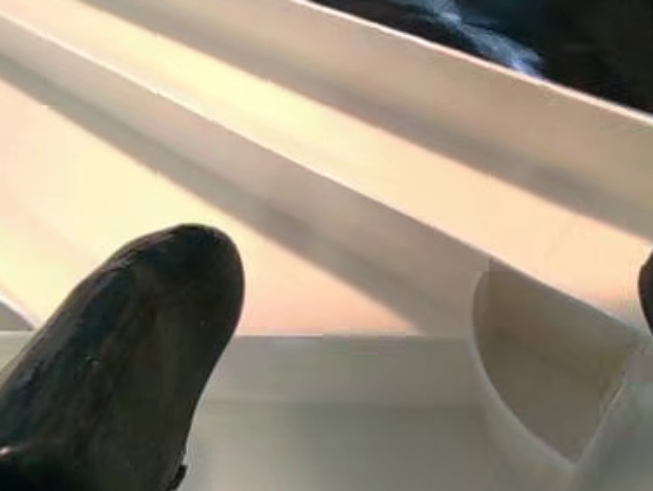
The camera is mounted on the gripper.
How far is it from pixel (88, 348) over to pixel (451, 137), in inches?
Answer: About 4.3in.
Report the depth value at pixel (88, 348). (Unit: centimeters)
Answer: I'd say 6.9cm.
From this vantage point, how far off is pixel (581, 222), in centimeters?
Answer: About 13.8cm.
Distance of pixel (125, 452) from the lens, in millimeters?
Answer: I'd estimate 72mm.
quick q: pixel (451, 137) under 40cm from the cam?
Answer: Yes.
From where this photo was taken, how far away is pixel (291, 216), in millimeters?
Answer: Its depth is about 164mm.
